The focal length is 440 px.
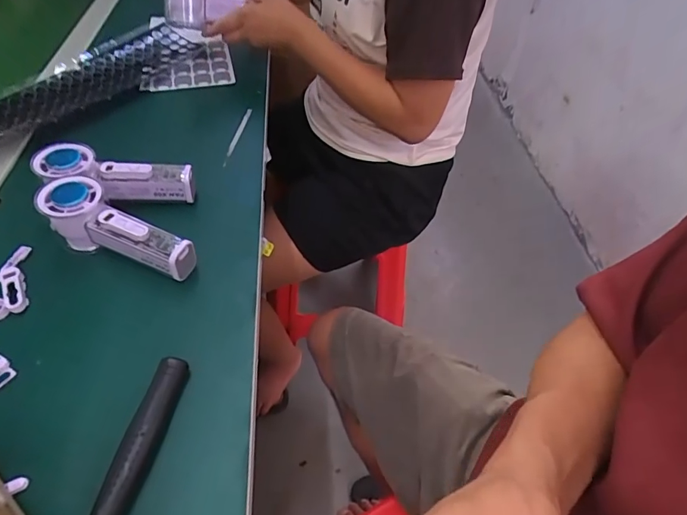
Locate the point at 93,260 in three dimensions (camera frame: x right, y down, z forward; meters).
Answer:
(-0.251, 0.003, 0.443)

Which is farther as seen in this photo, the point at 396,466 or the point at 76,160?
the point at 396,466

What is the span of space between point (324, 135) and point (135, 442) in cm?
56.9

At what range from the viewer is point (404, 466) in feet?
1.688

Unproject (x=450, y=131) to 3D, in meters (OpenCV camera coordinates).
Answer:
(0.179, -0.211, 0.737)

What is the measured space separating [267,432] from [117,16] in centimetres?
87.4

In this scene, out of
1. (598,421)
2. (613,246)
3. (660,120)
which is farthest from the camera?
(613,246)

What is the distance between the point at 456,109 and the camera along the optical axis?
0.717m

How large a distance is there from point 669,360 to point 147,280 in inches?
16.57

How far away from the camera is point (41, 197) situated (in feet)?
1.319

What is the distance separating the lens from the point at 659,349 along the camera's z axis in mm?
278

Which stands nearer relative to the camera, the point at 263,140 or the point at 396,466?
the point at 396,466

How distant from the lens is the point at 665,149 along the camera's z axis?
1.134 metres

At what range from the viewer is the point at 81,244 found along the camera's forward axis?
44.0cm

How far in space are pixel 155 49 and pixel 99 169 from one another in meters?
0.345

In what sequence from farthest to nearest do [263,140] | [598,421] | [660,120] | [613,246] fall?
1. [613,246]
2. [660,120]
3. [263,140]
4. [598,421]

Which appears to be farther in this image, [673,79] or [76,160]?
[673,79]

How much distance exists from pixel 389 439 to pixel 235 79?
543mm

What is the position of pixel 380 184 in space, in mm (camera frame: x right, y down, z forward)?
(61, -121, 735)

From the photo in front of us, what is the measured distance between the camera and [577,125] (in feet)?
4.562

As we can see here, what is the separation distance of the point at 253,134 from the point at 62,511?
1.546ft

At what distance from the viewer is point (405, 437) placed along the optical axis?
0.509 metres

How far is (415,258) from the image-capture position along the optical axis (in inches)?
51.12
